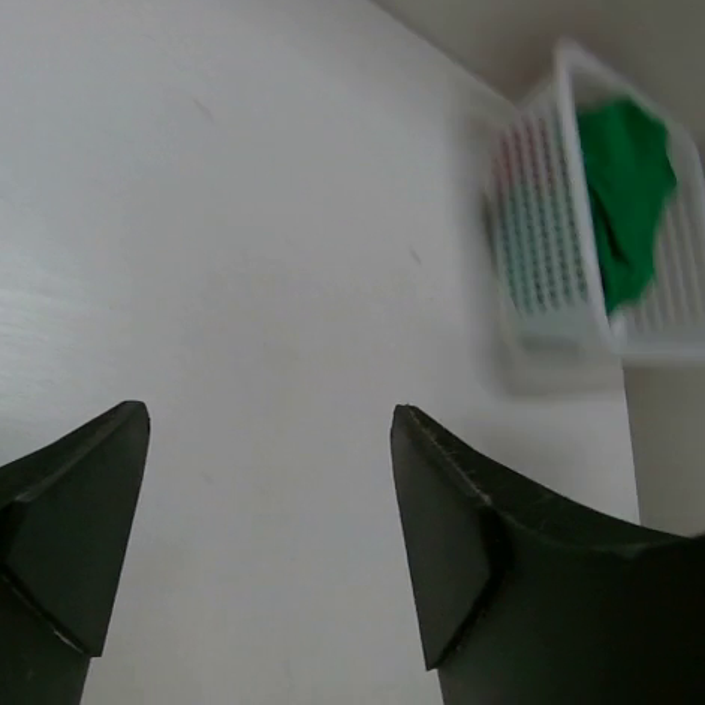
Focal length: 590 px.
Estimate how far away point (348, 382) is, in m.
0.405
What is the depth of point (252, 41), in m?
0.397
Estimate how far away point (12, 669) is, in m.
0.079
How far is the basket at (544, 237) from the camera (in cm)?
49.8
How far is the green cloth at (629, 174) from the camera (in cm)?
59.0
